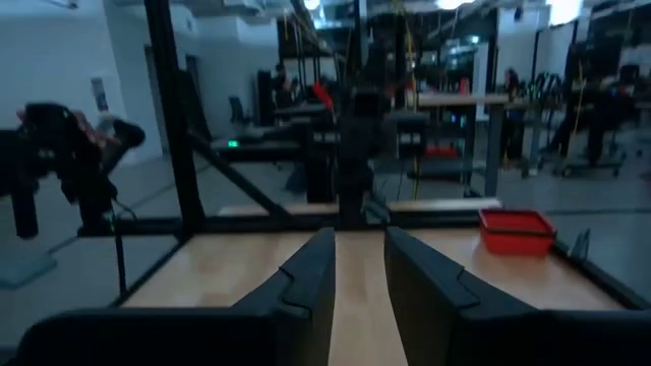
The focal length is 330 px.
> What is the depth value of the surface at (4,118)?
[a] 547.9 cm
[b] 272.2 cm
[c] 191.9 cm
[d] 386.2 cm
[d] 386.2 cm
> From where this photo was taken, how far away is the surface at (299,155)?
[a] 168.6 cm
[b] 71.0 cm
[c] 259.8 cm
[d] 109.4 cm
[d] 109.4 cm
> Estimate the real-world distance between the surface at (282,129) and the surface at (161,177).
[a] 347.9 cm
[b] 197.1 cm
[a] 347.9 cm
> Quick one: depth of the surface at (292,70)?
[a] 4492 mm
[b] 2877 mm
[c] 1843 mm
[a] 4492 mm
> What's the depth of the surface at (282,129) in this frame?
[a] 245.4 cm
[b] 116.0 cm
[b] 116.0 cm
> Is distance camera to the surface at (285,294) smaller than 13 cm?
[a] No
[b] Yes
[b] Yes
